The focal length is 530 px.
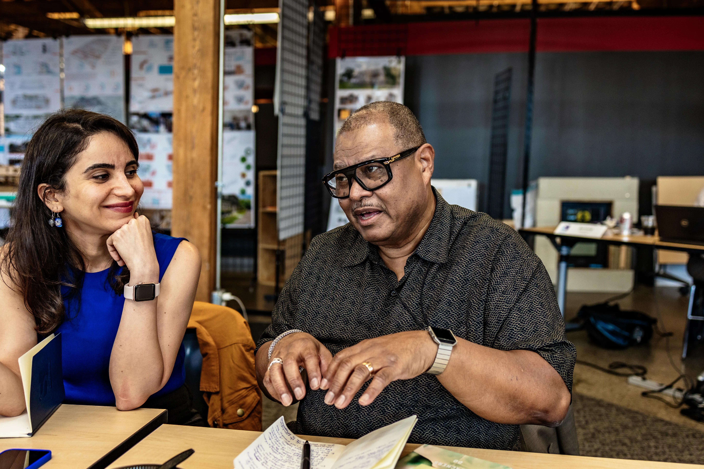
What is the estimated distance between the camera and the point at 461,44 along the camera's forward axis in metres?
7.05

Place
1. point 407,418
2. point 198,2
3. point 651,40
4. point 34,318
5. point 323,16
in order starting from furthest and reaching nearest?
point 651,40 > point 323,16 > point 198,2 > point 34,318 > point 407,418

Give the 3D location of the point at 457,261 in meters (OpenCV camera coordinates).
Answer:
(0.28, 0.07, 1.42)

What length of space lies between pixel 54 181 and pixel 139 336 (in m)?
0.56

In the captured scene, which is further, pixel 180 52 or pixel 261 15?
pixel 261 15

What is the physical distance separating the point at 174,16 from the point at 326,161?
435cm

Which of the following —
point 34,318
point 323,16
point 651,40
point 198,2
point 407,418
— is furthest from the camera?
point 651,40

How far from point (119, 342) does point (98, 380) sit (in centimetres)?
25

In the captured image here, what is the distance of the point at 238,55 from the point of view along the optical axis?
6.12m

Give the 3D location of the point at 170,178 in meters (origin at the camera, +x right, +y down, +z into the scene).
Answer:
(-1.96, -0.60, 5.66)

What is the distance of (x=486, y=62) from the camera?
7004mm

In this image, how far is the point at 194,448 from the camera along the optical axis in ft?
3.50

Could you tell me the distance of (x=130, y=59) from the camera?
6785 mm

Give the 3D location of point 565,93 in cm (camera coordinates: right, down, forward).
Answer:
(280, -184, 690)

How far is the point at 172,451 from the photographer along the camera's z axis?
1.06 meters

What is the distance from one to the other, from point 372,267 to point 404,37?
5.99 metres

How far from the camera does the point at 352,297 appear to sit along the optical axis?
152cm

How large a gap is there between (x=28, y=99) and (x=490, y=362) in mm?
6843

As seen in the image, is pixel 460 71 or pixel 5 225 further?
pixel 460 71

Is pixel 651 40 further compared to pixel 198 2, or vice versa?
pixel 651 40

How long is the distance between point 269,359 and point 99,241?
759 mm

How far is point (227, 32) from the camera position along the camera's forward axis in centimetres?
618

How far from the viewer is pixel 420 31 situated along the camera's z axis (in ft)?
23.2
